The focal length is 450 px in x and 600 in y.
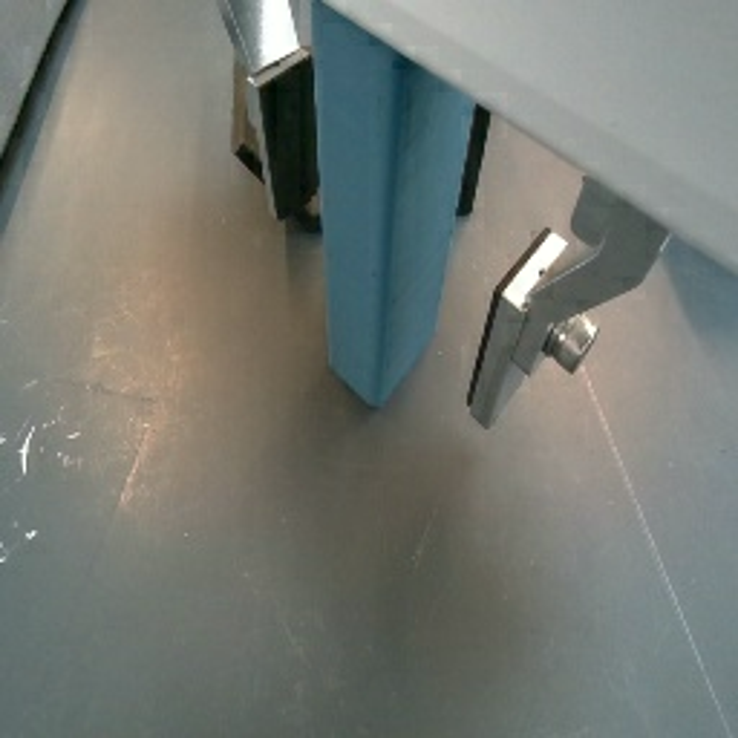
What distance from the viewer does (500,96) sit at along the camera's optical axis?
0.072 m

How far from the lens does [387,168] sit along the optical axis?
4.11 inches

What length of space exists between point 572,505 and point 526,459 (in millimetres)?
18

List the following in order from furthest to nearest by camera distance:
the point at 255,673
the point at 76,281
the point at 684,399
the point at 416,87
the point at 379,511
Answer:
the point at 76,281 > the point at 684,399 > the point at 379,511 > the point at 255,673 > the point at 416,87

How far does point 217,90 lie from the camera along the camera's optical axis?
0.263 m

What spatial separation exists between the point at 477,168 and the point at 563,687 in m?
0.154

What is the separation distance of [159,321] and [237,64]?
3.83 inches

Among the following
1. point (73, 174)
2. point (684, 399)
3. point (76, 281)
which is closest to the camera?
point (684, 399)

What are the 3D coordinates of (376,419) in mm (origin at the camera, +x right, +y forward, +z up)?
(6, 166, -14)

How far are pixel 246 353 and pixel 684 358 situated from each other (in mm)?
175

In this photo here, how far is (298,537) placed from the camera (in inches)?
5.73

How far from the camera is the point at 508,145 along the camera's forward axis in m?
0.242

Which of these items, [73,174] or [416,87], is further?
[73,174]

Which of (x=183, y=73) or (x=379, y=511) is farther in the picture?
(x=183, y=73)

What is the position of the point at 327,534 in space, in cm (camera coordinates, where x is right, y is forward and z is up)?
(-1.1, 14.6, -4.0)

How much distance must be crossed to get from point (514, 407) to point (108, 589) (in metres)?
0.145

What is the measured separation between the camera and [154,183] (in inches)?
8.84

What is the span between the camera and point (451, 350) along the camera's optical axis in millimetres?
180

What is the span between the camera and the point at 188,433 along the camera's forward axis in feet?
0.532

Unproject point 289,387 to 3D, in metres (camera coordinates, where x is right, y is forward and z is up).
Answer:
(-0.027, 0.171, -0.005)

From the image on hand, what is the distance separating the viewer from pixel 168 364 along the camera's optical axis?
6.91 inches
